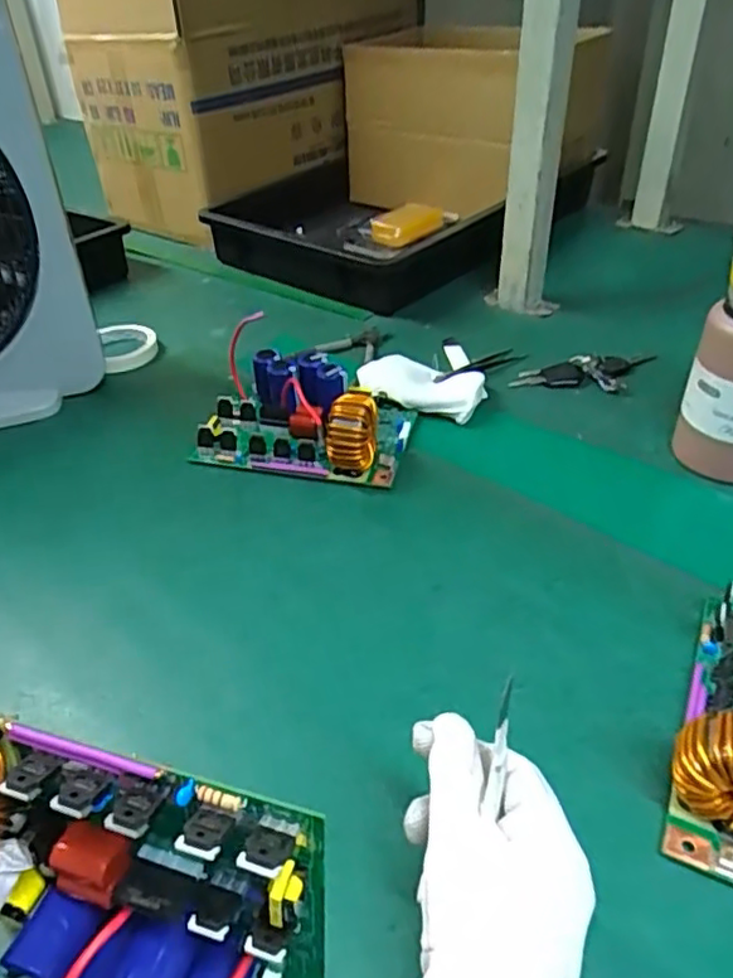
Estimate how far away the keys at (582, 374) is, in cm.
76.2
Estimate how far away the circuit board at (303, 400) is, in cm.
69.0
